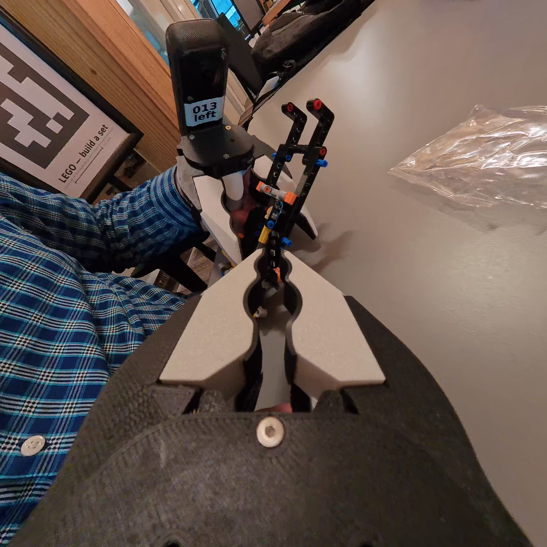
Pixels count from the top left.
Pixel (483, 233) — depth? I'd estimate 0.144 m.
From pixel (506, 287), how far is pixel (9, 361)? Just about 0.320 m.
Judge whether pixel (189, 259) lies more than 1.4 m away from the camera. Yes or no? yes
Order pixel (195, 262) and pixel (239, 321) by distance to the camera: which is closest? Pixel (239, 321) is the nearer one.
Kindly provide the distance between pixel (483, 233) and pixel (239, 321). ~0.162 m
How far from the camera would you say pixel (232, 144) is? Somewhere near 0.234 m.
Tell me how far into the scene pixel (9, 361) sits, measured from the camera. 0.163 m from the camera.
